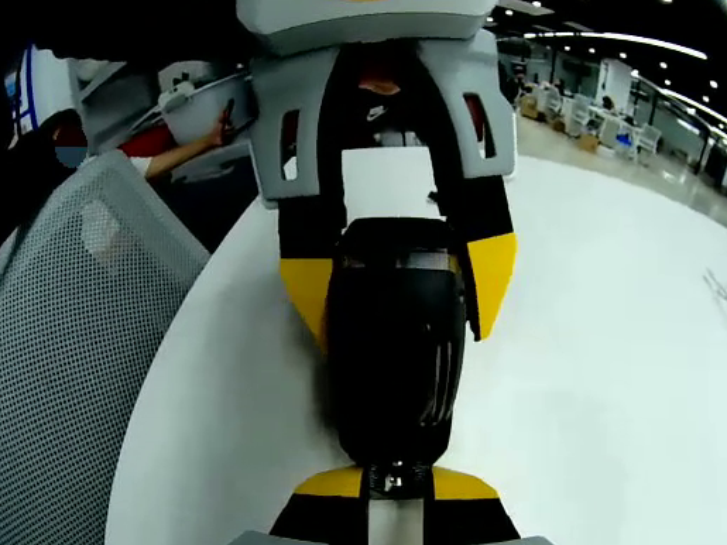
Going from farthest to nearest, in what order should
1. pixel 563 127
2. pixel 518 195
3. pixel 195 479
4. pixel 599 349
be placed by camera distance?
pixel 563 127, pixel 518 195, pixel 599 349, pixel 195 479

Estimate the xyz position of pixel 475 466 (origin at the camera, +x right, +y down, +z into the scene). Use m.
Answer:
(0.051, 0.090, 0.111)

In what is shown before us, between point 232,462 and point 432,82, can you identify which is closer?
point 432,82

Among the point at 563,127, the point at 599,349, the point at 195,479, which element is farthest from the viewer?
the point at 563,127

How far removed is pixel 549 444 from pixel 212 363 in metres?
0.204

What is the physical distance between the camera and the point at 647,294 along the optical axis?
177mm

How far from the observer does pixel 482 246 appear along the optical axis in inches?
4.31

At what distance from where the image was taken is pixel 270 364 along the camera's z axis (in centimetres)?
16.8

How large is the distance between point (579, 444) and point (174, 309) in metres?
0.330

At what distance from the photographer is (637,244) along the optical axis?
236 millimetres

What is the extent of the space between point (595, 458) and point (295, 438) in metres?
0.158

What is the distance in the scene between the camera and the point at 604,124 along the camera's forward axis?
264.9cm

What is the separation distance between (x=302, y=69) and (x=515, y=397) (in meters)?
0.183

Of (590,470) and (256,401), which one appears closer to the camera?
(590,470)

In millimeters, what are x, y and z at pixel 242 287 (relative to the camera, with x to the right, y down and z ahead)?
(-98, 9, 228)

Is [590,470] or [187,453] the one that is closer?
[590,470]

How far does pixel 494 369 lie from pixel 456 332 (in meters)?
0.084

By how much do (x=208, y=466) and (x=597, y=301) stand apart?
0.285 metres

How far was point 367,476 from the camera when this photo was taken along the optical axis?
0.091 metres

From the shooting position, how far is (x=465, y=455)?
116 millimetres

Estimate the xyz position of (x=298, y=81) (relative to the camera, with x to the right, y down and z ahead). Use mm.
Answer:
(-27, -75, 97)

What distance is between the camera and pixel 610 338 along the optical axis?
0.498 feet

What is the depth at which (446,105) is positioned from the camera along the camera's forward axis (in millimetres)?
95
